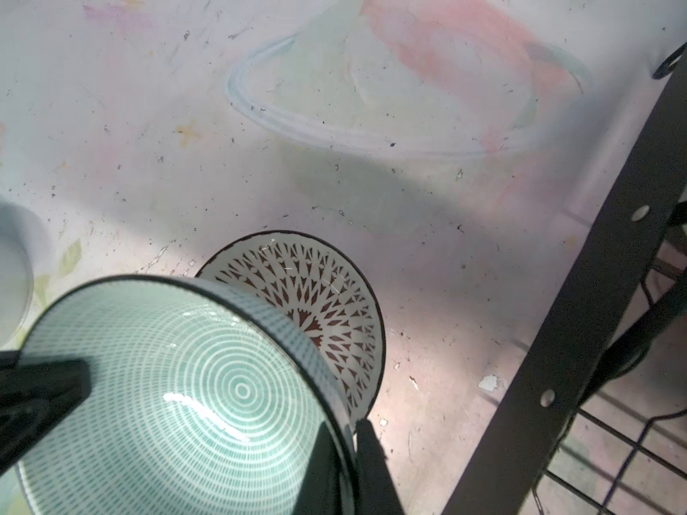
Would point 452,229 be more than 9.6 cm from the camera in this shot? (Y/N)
Y
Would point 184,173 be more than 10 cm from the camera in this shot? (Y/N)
Y
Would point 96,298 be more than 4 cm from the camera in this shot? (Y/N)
Y
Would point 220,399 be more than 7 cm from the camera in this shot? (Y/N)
Y
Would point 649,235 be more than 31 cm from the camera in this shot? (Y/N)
N
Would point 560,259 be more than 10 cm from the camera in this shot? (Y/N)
Y
